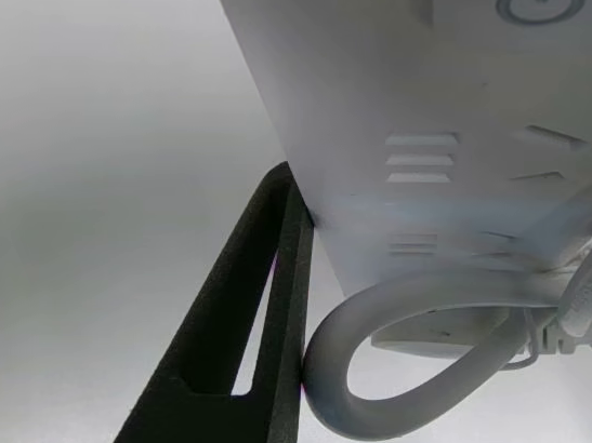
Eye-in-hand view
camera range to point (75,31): 26.3 cm
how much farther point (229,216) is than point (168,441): 18.5 cm
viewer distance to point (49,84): 26.2 cm
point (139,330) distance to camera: 26.7 cm
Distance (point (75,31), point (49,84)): 2.1 cm
